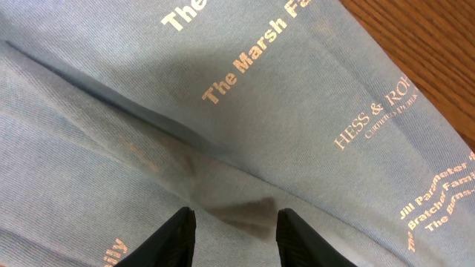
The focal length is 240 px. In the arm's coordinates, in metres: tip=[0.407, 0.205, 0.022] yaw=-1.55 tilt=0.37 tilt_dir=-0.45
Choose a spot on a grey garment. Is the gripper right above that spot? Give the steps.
Grey garment: at (113, 127)
Where the gripper would land: (227, 200)
Gap right in the image ≈ -0.049 m
Gap up in the image ≈ 0.036 m
Image right, in the arm's axes = (cos(yaw), sin(yaw)) = (cos(-1.55), sin(-1.55)) = (0.021, -1.000)
Image up, in the arm's axes = (-sin(yaw), cos(yaw)) = (1.000, 0.021)
Move = gap right · image right + gap up · image up = -0.049 · (0.021, -1.000) + 0.036 · (1.000, 0.021) = (0.035, 0.050) m
Target = tip + move = (0.407, 0.205) + (0.035, 0.050) = (0.442, 0.255) m
Distance to move = √(0.035² + 0.050²) = 0.061 m
Lined up (within 0.02 m)? 0.061 ≥ 0.02, so no
